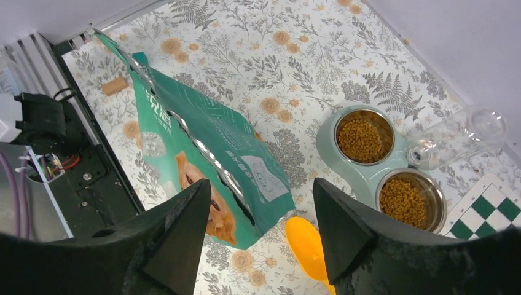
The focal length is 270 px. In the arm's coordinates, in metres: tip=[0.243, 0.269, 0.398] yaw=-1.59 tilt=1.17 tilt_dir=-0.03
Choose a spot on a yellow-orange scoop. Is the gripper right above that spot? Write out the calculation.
Yellow-orange scoop: pixel (303, 236)
Going straight down, the gripper lands at: (260, 200)
Gap right in the picture: about 0.078 m
Gap up in the picture: about -0.035 m
Picture right, in the arm's axes = (cos(yaw), sin(yaw)) = (cos(-1.59), sin(-1.59)) = (-0.019, -1.000)
Picture up, in the arm's axes = (-sin(yaw), cos(yaw)) = (1.000, -0.019)
Move = gap right * picture right + gap up * picture up = 0.078 * (-0.019, -1.000) + (-0.035) * (1.000, -0.019) = (-0.036, -0.077) m
New position = tip + move = (0.243, 0.269) + (-0.036, -0.077) = (0.207, 0.192) m
Distance to move = sqrt((-0.036)^2 + (-0.077)^2) = 0.085 m
Lined up (within 0.02 m)? 0.085 >= 0.02, so no
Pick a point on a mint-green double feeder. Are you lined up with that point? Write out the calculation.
Mint-green double feeder: pixel (366, 175)
Going straight down, the gripper lands at: (260, 200)
Gap right in the picture: about 0.202 m
Gap up in the picture: about 0.075 m
Picture right, in the arm's axes = (cos(yaw), sin(yaw)) = (cos(-1.59), sin(-1.59)) = (-0.019, -1.000)
Picture up, in the arm's axes = (-sin(yaw), cos(yaw)) = (1.000, -0.019)
Move = gap right * picture right + gap up * picture up = 0.202 * (-0.019, -1.000) + 0.075 * (1.000, -0.019) = (0.071, -0.203) m
New position = tip + move = (0.243, 0.269) + (0.071, -0.203) = (0.314, 0.066) m
Distance to move = sqrt(0.071^2 + (-0.203)^2) = 0.215 m
Lined up (within 0.02 m)? 0.215 >= 0.02, so no
